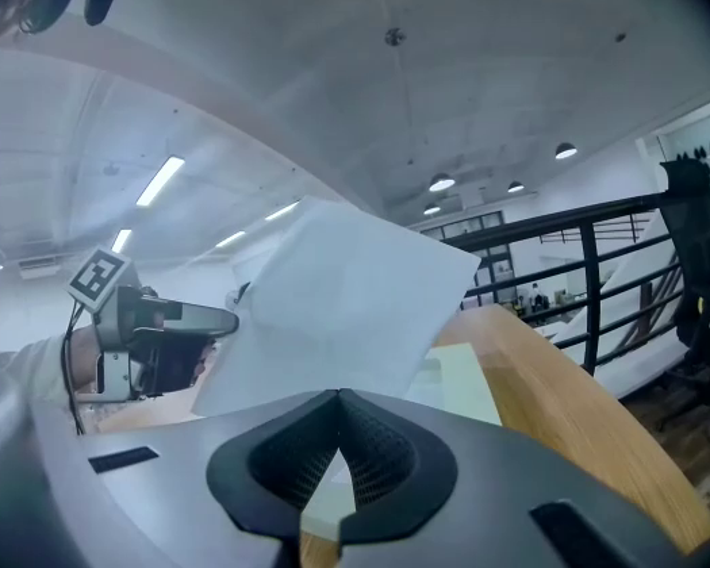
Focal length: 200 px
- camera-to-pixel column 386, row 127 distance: 3.04 meters
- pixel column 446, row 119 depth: 3.07 meters
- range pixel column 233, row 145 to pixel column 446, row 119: 3.83 meters
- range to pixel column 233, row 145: 2.75 meters
